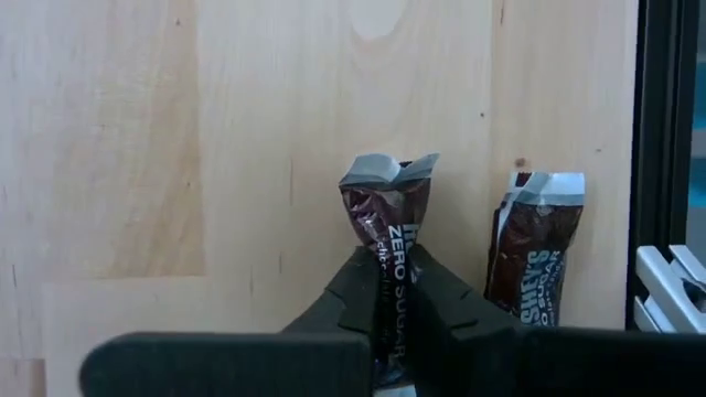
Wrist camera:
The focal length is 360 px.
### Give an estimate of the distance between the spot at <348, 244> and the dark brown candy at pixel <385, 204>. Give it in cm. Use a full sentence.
The real-world distance between the spot at <348, 244> and the dark brown candy at pixel <385, 204> is approximately 1.9 cm.

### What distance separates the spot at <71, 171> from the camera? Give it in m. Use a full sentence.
The distance from the camera to the spot at <71, 171> is 0.092 m.

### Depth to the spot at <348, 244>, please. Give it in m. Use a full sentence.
The range from the camera to the spot at <348, 244> is 0.101 m.

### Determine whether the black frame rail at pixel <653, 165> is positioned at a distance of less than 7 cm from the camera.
no

